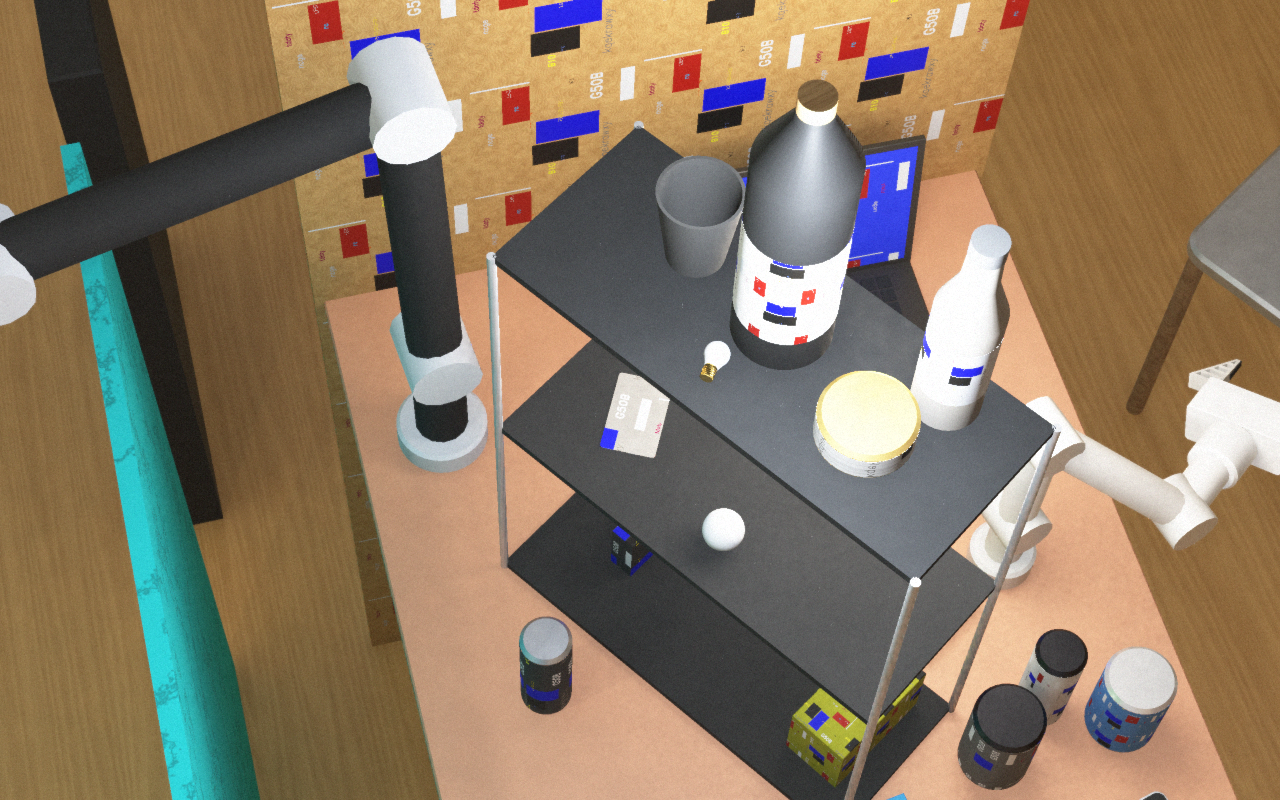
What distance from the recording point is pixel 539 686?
7.593ft

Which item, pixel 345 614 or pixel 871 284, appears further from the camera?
pixel 345 614

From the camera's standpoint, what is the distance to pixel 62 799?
3307 mm

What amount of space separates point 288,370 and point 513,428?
1544mm

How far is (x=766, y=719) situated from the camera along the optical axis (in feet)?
7.794

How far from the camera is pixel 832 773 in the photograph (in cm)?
231.8

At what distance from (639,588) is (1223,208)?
1.321m

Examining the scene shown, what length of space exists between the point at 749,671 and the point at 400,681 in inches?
44.36

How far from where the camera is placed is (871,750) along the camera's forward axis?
7.749 feet

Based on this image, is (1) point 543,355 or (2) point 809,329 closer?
(2) point 809,329

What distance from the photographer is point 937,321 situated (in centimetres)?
177.3

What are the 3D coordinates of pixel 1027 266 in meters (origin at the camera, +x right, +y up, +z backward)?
(0.647, 0.223, -3.832)

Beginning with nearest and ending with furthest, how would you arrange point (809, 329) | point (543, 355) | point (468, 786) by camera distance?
point (809, 329)
point (468, 786)
point (543, 355)

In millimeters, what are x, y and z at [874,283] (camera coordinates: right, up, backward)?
(271, 135, -2650)

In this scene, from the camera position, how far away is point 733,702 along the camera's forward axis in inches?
93.86

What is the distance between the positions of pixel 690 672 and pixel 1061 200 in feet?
5.768

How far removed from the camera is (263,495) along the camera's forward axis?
11.706 ft
